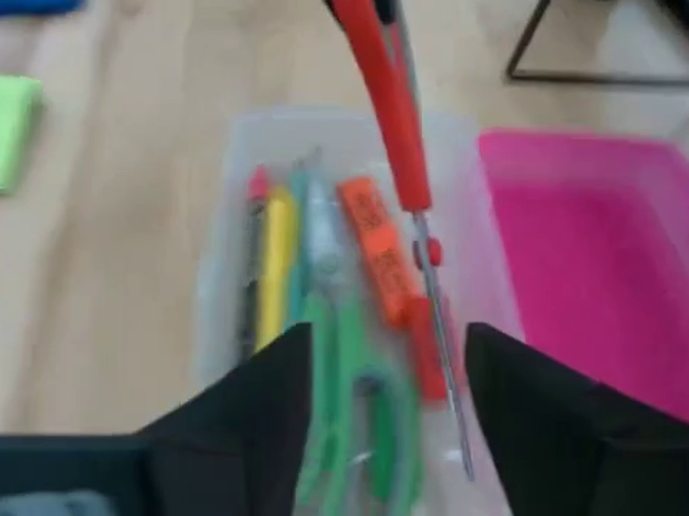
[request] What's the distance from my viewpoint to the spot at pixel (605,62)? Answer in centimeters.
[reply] 38.9 cm
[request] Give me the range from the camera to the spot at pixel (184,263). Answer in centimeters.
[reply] 23.7 cm
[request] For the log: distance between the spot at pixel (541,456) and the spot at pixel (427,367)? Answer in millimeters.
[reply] 139 mm
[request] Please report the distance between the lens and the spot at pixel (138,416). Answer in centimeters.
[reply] 19.5 cm
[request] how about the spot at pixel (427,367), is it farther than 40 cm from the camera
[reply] No
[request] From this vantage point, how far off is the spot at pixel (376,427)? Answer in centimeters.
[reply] 19.4 cm
